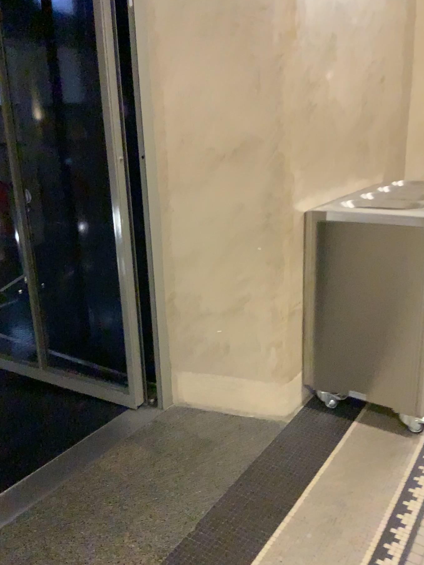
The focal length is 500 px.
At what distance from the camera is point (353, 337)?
90.9 inches

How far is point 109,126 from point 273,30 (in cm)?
79

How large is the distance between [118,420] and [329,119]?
69.7 inches

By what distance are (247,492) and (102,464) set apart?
2.11ft

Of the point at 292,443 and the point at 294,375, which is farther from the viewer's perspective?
the point at 294,375

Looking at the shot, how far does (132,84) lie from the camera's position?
2.17 meters

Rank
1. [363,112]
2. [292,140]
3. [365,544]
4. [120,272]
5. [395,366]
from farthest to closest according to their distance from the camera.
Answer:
[363,112], [120,272], [395,366], [292,140], [365,544]

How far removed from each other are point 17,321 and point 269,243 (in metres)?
2.03

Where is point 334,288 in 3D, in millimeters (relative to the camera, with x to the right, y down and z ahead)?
(562, 28, 2296)

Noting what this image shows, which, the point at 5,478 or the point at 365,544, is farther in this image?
the point at 5,478

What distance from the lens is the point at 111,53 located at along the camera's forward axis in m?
2.08

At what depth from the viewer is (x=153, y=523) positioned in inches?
72.2

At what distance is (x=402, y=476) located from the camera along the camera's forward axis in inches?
79.1

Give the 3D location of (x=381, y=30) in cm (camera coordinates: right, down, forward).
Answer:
(93, -139, 272)

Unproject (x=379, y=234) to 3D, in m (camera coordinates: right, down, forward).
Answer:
(0.70, -0.20, 2.10)

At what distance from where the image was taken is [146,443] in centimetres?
229

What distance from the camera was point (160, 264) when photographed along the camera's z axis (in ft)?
7.85

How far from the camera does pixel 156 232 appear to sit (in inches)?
92.2

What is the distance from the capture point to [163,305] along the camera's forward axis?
2459 millimetres

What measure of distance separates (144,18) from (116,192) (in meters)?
0.74

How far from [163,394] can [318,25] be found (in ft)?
6.19

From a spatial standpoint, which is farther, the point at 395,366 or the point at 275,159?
the point at 395,366

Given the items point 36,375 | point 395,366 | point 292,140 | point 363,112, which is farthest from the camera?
point 36,375
